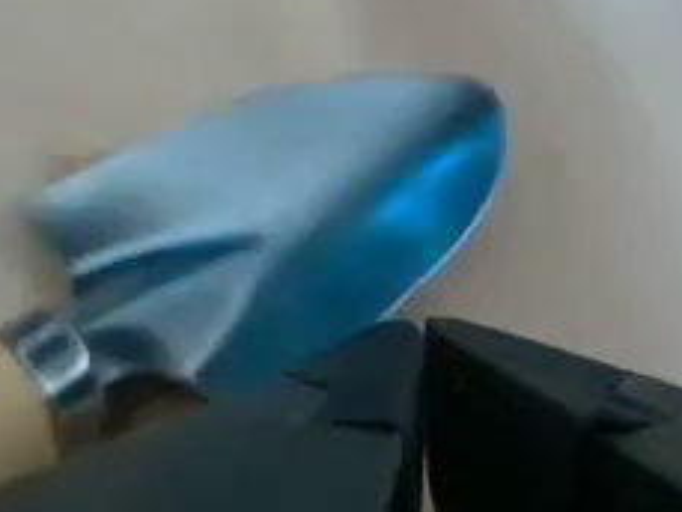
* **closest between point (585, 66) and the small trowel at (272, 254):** the small trowel at (272, 254)
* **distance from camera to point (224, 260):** 0.111m
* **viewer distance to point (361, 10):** 0.156m
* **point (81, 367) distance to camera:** 0.104m
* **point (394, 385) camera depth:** 0.078m
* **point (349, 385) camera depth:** 0.076m
